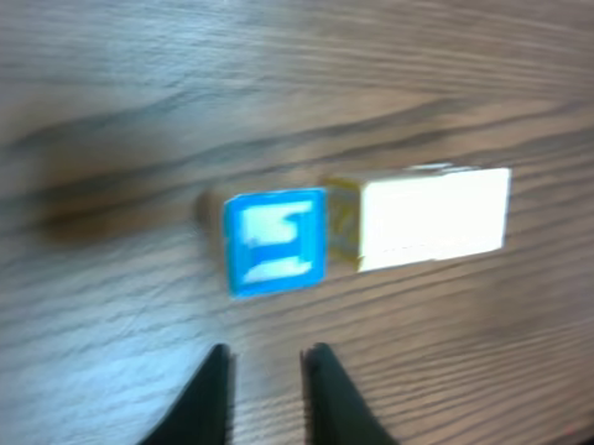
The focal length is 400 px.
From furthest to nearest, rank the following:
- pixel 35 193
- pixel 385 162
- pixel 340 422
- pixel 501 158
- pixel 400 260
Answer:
pixel 501 158 > pixel 385 162 > pixel 400 260 > pixel 35 193 > pixel 340 422

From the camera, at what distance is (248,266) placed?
0.381 ft

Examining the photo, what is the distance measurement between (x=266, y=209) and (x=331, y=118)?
5.5 cm

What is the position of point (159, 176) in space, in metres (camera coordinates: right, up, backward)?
(-0.046, 0.015, -0.130)

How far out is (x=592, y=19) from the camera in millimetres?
196

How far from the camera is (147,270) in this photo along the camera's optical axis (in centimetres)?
13.4

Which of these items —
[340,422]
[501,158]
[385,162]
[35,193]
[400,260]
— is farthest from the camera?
[501,158]

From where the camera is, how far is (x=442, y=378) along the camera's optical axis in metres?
0.204

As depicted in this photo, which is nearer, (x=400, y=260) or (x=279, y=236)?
(x=279, y=236)

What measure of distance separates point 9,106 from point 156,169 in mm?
45

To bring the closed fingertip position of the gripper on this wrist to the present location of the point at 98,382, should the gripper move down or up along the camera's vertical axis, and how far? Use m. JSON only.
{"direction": "down", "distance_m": 0.022}

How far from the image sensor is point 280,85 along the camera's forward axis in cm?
14.1

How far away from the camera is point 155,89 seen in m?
0.124

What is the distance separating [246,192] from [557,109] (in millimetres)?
157

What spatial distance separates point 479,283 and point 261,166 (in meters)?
0.126

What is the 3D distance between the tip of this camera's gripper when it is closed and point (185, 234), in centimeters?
6.0

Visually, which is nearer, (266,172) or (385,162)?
(266,172)

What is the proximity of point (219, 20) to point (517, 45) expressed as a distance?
13.2cm

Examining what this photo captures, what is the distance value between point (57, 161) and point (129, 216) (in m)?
0.027

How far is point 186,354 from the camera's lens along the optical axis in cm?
14.6

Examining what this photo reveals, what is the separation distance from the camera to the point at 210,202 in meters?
0.139

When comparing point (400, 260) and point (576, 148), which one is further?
point (576, 148)

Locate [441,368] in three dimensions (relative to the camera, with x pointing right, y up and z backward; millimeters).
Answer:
(70, -72, -203)

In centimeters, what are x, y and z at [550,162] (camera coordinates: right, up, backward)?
(12.2, 2.9, -20.4)

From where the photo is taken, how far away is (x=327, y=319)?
169mm

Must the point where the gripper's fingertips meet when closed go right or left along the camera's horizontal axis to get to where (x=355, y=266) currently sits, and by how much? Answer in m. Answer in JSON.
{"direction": "right", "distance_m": 0.028}

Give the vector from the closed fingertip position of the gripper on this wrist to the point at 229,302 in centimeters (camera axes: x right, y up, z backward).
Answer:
(-1.7, 0.4, -5.4)
